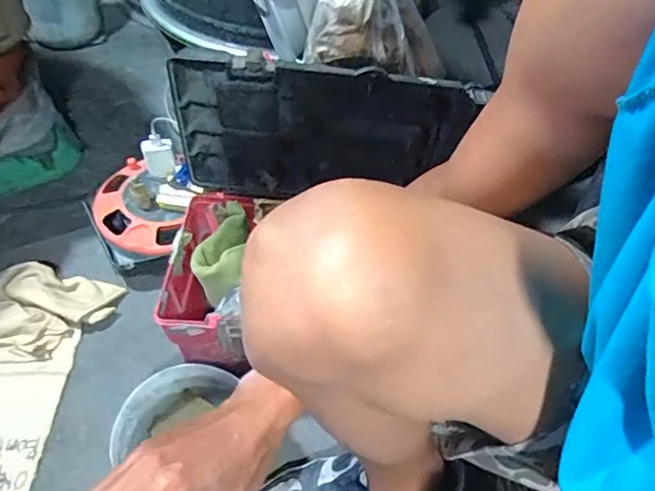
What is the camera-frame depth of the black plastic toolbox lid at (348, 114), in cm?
62.6
